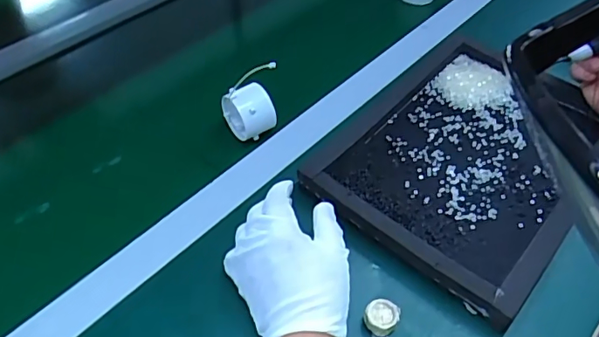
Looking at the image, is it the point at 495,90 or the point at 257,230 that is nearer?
the point at 257,230

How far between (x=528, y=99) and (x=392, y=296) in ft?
0.926

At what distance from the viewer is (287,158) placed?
1.641 ft

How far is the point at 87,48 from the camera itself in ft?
2.142

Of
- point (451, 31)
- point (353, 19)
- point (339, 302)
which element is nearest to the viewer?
point (339, 302)

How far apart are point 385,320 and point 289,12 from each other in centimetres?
72.0

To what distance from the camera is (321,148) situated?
0.497 metres

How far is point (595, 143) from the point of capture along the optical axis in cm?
51.2

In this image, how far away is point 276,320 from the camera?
348 millimetres

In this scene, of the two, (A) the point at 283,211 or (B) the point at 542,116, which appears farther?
(B) the point at 542,116

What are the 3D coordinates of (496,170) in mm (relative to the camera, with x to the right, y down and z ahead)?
(187, 2, 481)

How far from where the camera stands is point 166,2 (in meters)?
0.725

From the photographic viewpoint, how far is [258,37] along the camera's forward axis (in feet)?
3.197

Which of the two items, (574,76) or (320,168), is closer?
(320,168)

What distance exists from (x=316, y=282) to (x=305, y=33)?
0.802 meters

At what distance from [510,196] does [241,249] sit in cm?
25.0

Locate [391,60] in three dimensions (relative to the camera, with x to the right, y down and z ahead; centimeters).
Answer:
(10.9, -12.7, 60.1)

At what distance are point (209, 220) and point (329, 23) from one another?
2.366 feet

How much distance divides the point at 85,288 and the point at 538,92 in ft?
1.594

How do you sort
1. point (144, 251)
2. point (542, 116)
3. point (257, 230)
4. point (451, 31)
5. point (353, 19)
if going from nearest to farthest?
point (257, 230), point (144, 251), point (542, 116), point (451, 31), point (353, 19)

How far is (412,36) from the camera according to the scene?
629 millimetres

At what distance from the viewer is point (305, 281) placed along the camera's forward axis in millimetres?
350

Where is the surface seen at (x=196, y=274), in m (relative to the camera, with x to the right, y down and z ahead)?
(-0.085, 0.088, 0.423)
